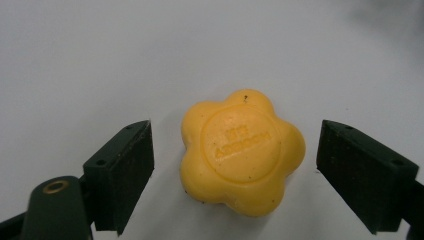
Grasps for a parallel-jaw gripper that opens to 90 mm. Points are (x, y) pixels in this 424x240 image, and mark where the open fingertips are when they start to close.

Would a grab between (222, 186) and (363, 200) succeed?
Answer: No

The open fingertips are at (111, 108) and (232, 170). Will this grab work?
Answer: No

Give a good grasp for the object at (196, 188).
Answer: [[173, 119], [303, 193]]

